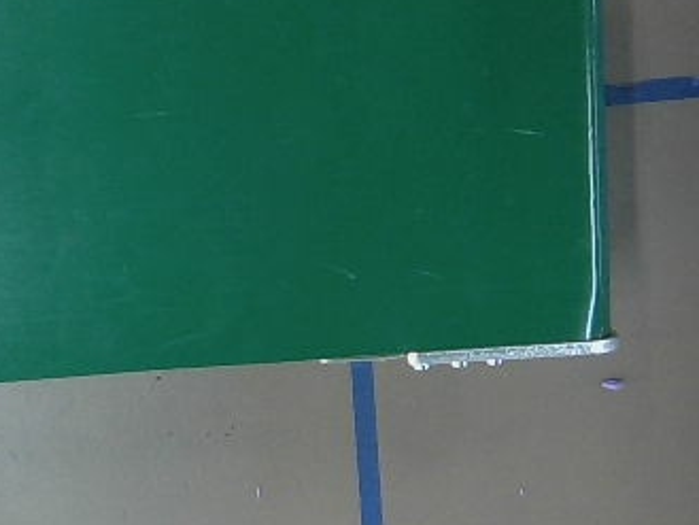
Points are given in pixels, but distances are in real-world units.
Operator: Straight-line distance, the point at (411,411) to the point at (313,285)?
Robot: about 0.116 m
Operator: Would the point at (515,139) be more than 0.16 m from the camera in this shot?
Robot: yep
Operator: what is distance of the point at (672,49) to the camera
Robot: about 0.447 m
